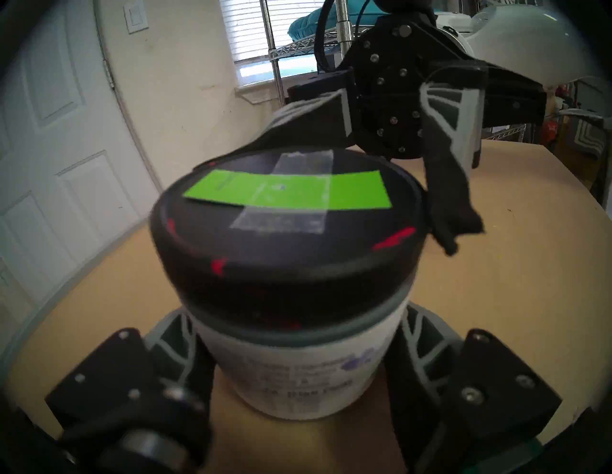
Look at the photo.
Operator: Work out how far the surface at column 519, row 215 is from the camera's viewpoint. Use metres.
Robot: Approximately 0.163 metres.
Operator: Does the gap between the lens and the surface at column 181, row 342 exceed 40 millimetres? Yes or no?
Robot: yes
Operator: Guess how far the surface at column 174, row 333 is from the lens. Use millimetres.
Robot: That's 77 millimetres.
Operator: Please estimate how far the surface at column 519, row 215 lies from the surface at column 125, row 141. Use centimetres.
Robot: Best guess: 105.0 centimetres.
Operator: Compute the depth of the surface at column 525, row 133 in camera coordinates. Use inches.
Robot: Roughly 40.4 inches from the viewpoint.
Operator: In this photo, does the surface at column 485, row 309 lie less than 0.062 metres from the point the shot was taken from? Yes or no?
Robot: no
